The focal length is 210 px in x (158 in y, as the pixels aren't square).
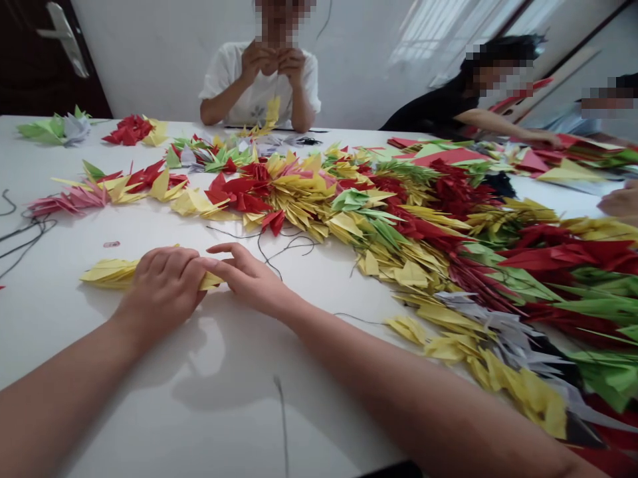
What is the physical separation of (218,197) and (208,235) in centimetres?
10.6

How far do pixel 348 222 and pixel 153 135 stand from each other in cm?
64.6

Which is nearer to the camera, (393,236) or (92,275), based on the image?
(92,275)

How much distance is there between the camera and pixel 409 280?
0.35 metres

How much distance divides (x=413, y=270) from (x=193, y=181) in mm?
451

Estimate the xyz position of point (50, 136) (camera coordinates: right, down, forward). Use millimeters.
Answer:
(-704, -383, 354)

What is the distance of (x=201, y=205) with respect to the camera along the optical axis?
1.071ft

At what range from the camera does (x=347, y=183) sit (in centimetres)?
47.8

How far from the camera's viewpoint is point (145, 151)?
1.617ft

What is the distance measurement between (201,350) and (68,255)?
254 mm

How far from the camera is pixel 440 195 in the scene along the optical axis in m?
0.55

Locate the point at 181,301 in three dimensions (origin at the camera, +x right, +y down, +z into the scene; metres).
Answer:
(-0.121, 0.078, 0.163)

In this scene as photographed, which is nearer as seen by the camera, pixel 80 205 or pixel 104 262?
pixel 104 262

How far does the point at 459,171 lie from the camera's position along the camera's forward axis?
55.2 cm

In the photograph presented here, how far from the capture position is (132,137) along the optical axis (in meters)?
0.48

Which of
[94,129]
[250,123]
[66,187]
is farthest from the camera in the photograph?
[250,123]

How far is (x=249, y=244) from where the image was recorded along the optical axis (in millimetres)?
327

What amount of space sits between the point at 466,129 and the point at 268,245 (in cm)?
160.0

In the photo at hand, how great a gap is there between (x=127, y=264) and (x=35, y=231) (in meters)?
0.21

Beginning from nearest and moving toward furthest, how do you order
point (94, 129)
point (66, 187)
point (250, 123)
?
point (66, 187), point (94, 129), point (250, 123)

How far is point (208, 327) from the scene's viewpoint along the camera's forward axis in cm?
20.8

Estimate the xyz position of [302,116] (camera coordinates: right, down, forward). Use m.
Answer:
(-0.067, -0.623, 0.839)
